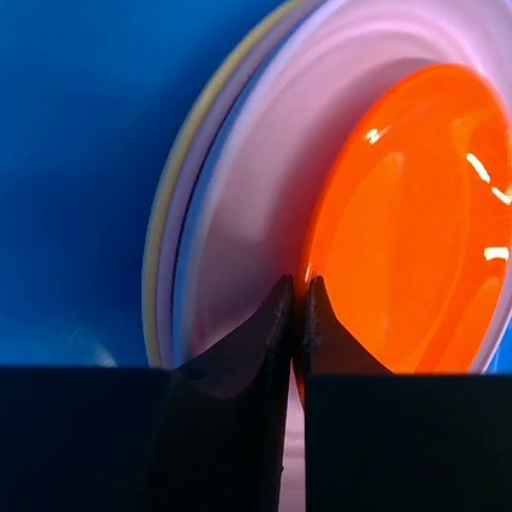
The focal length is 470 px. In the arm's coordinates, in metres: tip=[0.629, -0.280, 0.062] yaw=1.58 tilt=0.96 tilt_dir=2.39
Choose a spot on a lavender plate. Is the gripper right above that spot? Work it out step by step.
Lavender plate: at (282, 176)
Where the gripper would land: (278, 272)
Offset right in the image ≈ 0.004 m
Offset up in the image ≈ 0.031 m
Image right, in the arm's axes = (cos(yaw), sin(yaw)) = (cos(1.58), sin(1.58)) = (-0.009, 1.000)
Image up, in the arm's axes = (-sin(yaw), cos(yaw)) = (-1.000, -0.009)
Move = offset right × image right + offset up × image up = 0.004 × (-0.009, 1.000) + 0.031 × (-1.000, -0.009) = (-0.031, 0.004) m
New position = tip + move = (0.629, -0.280) + (-0.031, 0.004) = (0.598, -0.276) m
Length of the move = √((-0.031)² + 0.004²) = 0.031 m
Lined up (within 0.02 m)? 0.031 ≥ 0.02, so no
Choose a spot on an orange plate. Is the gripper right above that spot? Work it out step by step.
Orange plate: at (427, 224)
Where the gripper would land: (278, 272)
Offset right in the image ≈ 0.079 m
Offset up in the image ≈ 0.004 m
Image right, in the arm's axes = (cos(yaw), sin(yaw)) = (cos(1.58), sin(1.58)) = (-0.009, 1.000)
Image up, in the arm's axes = (-sin(yaw), cos(yaw)) = (-1.000, -0.009)
Move = offset right × image right + offset up × image up = 0.079 × (-0.009, 1.000) + 0.004 × (-1.000, -0.009) = (-0.005, 0.079) m
New position = tip + move = (0.629, -0.280) + (-0.005, 0.079) = (0.624, -0.201) m
Length of the move = √((-0.005)² + 0.079²) = 0.079 m
Lined up (within 0.02 m)? 0.079 ≥ 0.02, so no
